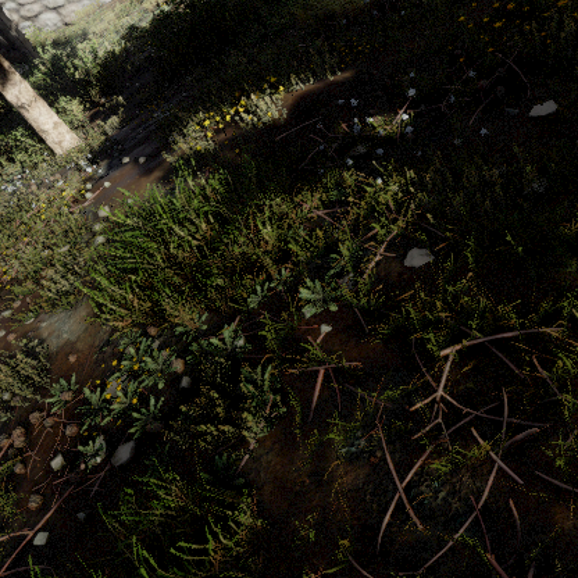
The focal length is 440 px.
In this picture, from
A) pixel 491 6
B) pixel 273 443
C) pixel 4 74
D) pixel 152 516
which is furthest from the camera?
pixel 4 74

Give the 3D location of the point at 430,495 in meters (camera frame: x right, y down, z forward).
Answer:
(0.45, 0.65, 1.45)

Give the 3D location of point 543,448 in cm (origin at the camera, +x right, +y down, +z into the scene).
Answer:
(76, 47, 133)

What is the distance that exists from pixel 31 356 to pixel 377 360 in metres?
2.51

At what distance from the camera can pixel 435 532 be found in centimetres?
141

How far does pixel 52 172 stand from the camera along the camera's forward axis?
6.03 meters

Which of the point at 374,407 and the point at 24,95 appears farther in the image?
the point at 24,95

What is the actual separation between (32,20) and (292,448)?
668 inches

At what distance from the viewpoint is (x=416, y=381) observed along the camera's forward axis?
5.73 ft

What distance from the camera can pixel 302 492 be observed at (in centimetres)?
169

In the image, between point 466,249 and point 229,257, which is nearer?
point 466,249

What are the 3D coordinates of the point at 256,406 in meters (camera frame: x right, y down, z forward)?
(-0.14, 0.53, 2.08)

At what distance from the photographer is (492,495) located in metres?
1.38

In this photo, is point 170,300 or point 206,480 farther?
point 170,300

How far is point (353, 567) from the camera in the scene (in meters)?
1.48

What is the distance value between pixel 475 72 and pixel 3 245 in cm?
462

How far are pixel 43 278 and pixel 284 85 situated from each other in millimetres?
2581

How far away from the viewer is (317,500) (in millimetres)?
1641

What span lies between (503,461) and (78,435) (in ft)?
7.29

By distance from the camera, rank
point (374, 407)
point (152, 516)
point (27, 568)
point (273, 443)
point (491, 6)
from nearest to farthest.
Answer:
point (152, 516), point (374, 407), point (273, 443), point (27, 568), point (491, 6)

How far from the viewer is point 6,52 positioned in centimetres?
1044

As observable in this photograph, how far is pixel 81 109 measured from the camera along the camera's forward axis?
8.05m

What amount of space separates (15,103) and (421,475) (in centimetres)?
629
